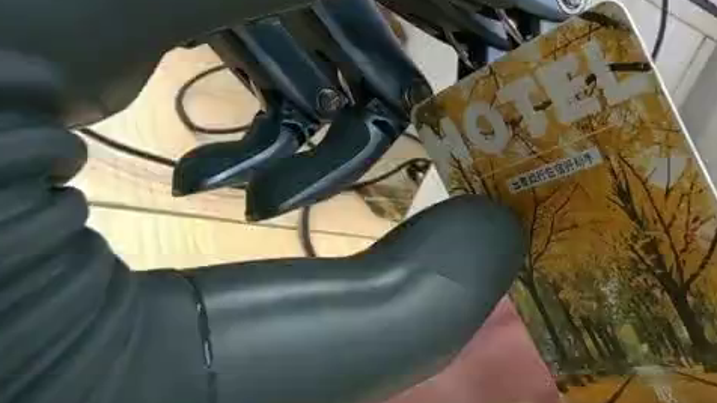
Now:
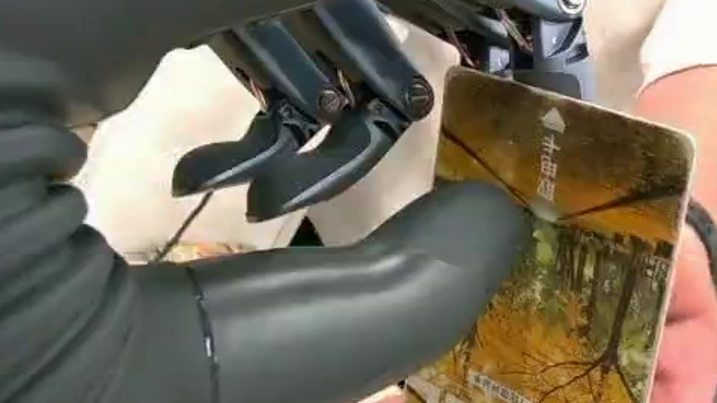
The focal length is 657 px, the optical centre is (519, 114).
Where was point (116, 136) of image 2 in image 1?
hidden
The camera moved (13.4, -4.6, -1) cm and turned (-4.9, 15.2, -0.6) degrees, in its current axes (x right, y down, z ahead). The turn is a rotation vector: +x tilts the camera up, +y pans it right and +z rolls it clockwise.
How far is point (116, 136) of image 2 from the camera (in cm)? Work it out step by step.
Match in image 1: hidden, so can't triangulate
Estimated depth ≈ 45.0 cm
